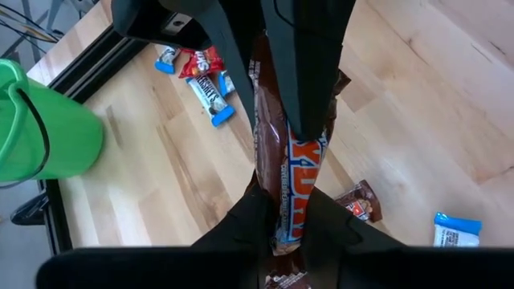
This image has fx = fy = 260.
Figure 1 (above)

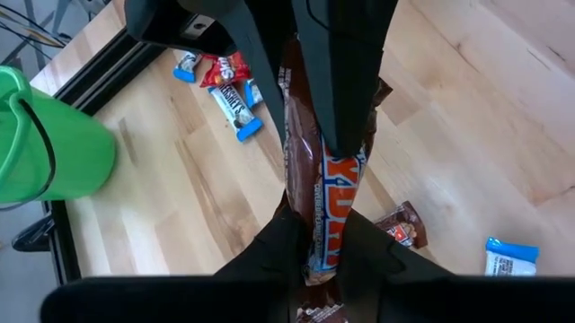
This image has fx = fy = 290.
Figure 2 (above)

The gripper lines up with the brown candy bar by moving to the right.
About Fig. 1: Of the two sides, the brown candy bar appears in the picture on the right.
